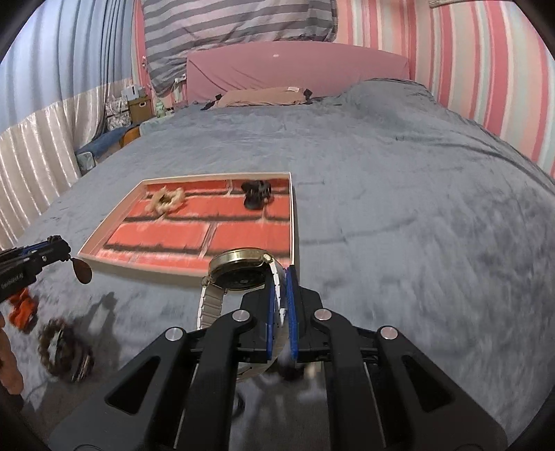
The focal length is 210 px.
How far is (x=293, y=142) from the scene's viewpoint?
643mm

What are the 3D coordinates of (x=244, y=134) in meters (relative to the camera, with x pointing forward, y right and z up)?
(0.735, -0.122, 0.318)

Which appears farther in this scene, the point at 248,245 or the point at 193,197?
the point at 193,197

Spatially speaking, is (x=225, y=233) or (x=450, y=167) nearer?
(x=225, y=233)

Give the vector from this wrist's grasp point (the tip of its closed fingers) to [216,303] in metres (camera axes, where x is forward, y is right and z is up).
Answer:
(-0.014, -0.036, -0.011)

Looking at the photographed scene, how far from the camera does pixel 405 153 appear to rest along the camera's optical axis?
527 millimetres

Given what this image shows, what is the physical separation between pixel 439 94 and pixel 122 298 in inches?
74.46

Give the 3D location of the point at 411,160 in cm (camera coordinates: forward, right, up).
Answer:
(48.7, 36.4, 16.6)

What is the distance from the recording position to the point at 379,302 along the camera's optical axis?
0.684ft

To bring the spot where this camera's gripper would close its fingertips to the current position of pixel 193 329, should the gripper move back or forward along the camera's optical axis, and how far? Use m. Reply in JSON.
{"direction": "forward", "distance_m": 0.061}

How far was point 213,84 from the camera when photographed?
60.94 inches

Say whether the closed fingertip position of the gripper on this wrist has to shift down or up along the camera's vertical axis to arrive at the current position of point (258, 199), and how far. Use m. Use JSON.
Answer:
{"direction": "up", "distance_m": 0.072}

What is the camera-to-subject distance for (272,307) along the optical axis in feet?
0.272

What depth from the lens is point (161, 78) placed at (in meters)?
1.517

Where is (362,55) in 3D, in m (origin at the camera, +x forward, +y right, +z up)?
(1.303, 0.718, 1.399)

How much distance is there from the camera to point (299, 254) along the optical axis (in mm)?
282

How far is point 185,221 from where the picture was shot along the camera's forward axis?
0.340 metres

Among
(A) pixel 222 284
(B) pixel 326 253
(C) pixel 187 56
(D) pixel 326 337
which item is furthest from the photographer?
(C) pixel 187 56

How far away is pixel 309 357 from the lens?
61mm

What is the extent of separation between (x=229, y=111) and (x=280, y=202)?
1.048 meters

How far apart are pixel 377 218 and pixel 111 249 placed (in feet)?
1.487

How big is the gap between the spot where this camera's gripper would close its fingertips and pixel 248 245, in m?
0.168

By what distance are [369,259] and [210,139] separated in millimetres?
682

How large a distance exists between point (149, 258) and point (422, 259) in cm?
38.9

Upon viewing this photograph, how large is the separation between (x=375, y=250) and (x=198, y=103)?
1880 millimetres

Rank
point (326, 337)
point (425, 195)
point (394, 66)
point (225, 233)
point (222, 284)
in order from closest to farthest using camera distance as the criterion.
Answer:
1. point (326, 337)
2. point (222, 284)
3. point (225, 233)
4. point (425, 195)
5. point (394, 66)

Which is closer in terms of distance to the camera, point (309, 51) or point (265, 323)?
point (265, 323)
